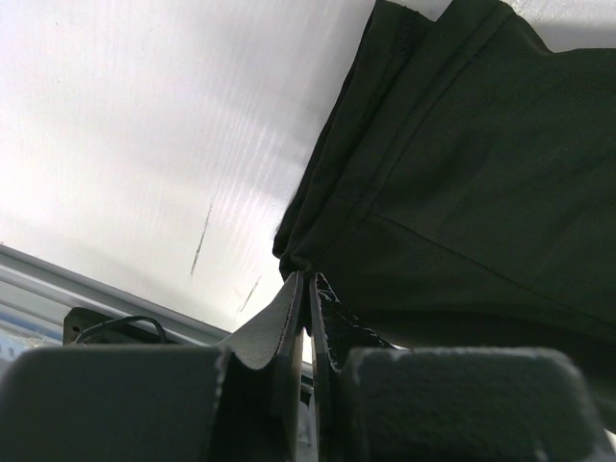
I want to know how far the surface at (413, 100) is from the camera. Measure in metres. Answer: 0.144m
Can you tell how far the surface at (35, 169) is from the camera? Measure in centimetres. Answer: 21.1cm
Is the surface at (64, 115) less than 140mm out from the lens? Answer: no
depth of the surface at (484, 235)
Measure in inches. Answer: 7.1in
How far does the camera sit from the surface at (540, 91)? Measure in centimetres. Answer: 14.1cm
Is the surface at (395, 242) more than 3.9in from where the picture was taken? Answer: yes
